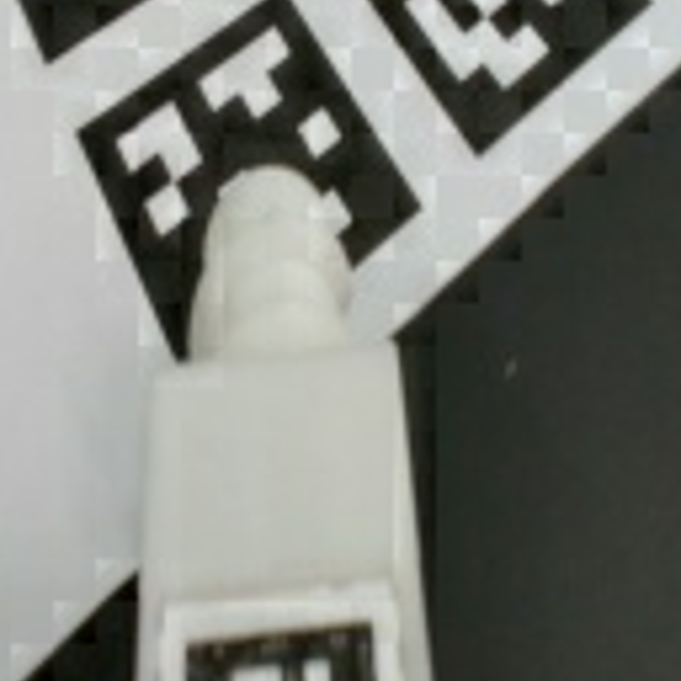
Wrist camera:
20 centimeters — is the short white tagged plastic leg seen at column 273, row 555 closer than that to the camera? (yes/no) Yes.
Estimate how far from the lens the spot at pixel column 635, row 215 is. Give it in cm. Depth: 15 centimeters.
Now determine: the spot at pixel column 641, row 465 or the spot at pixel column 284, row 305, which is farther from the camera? The spot at pixel column 641, row 465.
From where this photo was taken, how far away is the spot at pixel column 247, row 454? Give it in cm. 10 centimeters, roughly.
